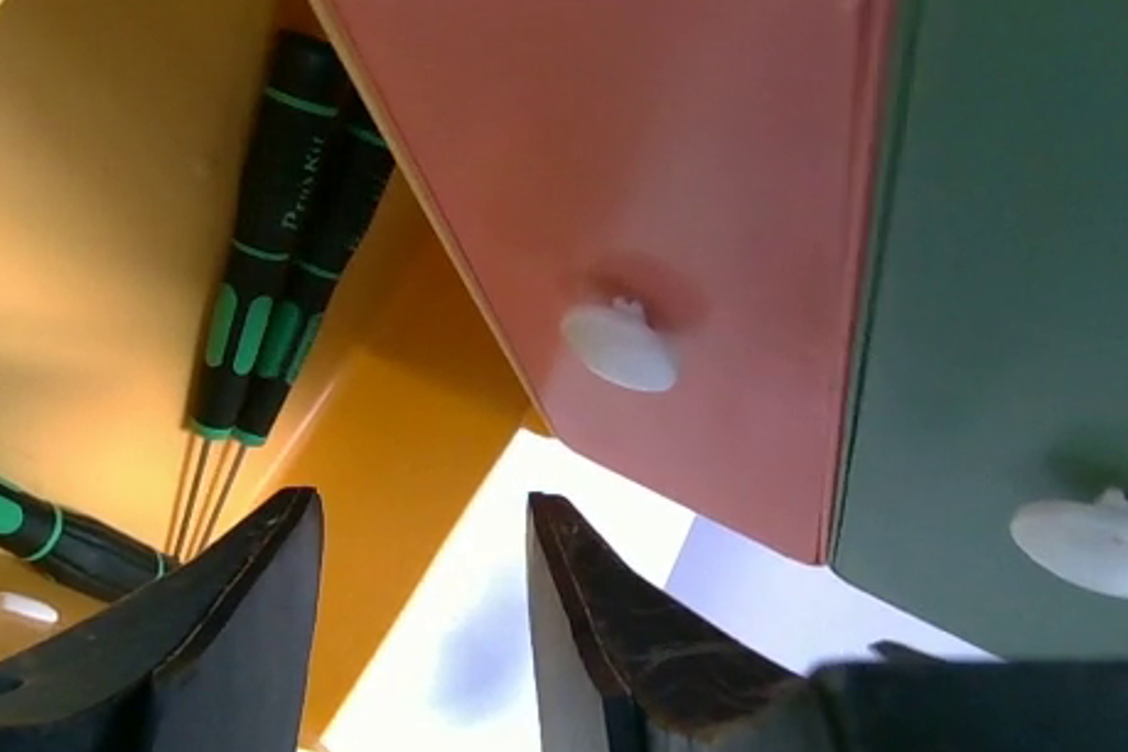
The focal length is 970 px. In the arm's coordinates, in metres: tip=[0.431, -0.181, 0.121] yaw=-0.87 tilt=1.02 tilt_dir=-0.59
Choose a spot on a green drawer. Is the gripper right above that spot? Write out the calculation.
Green drawer: at (1060, 335)
Where the gripper would land: (12, 324)
Gap right in the picture ≈ 0.019 m
Gap up in the picture ≈ 0.047 m
Picture right, in the arm's axes = (cos(yaw), sin(yaw)) = (cos(-0.87), sin(-0.87)) = (0.645, -0.764)
Picture up, in the arm's axes = (-sin(yaw), cos(yaw)) = (0.764, 0.645)
Move = gap right · picture right + gap up · picture up = 0.019 · (0.645, -0.764) + 0.047 · (0.764, 0.645) = (0.048, 0.016) m
Target = tip + move = (0.431, -0.181) + (0.048, 0.016) = (0.479, -0.165) m
Length of the move = √(0.048² + 0.016²) = 0.051 m
Lined up (within 0.02 m)? 0.051 ≥ 0.02, so no
